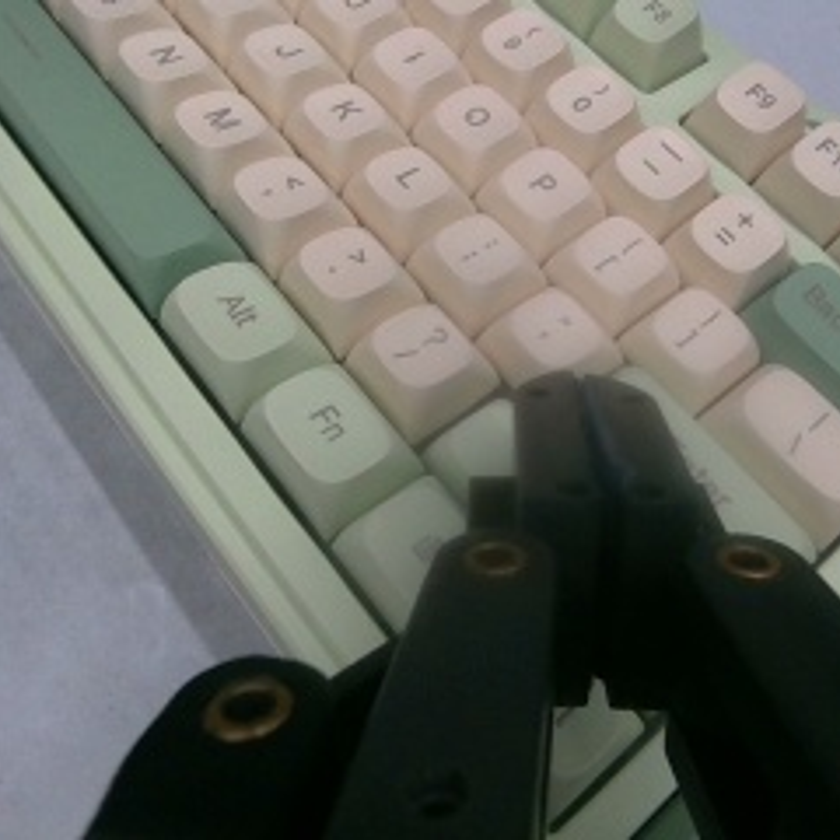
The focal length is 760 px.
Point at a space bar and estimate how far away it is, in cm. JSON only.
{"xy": [155, 232], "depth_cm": 11.8}
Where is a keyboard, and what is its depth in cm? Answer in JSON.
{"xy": [348, 208], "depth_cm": 13.1}
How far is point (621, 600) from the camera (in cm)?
7.6
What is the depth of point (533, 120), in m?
0.141
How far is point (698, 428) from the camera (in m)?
0.114
